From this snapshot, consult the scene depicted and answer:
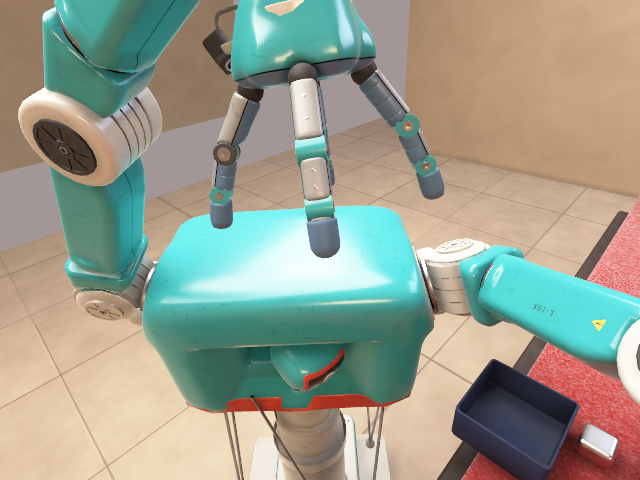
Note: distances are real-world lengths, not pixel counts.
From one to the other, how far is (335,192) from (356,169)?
1.859ft

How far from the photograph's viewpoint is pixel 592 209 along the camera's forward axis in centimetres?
278.4

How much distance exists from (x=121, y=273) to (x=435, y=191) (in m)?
0.456

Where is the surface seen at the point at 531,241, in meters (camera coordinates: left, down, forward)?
(-1.378, 0.010, 2.470)

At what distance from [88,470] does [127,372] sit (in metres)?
0.437

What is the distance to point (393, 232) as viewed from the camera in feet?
1.981

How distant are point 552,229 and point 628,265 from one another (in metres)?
1.868

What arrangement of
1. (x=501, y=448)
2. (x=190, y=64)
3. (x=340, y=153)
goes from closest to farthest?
(x=501, y=448), (x=340, y=153), (x=190, y=64)

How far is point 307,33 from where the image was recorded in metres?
0.191

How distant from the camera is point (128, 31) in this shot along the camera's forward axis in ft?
0.861

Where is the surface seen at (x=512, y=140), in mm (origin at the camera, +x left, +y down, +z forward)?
(-1711, -884, 3367)

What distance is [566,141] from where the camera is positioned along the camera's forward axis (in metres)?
3.076

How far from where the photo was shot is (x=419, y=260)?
23.00 inches

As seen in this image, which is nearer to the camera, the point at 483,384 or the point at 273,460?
the point at 483,384

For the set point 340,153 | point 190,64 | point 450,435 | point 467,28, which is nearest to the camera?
point 450,435

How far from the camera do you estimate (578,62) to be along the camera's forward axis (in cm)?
281.5

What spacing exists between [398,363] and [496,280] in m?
0.202

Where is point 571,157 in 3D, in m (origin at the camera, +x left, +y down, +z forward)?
(-2.055, -0.674, 3.097)

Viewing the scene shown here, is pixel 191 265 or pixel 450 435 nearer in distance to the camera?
pixel 191 265

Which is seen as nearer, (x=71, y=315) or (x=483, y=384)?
(x=483, y=384)

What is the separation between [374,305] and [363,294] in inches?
0.81

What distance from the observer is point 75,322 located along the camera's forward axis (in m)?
2.052

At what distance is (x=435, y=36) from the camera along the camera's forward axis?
3474mm
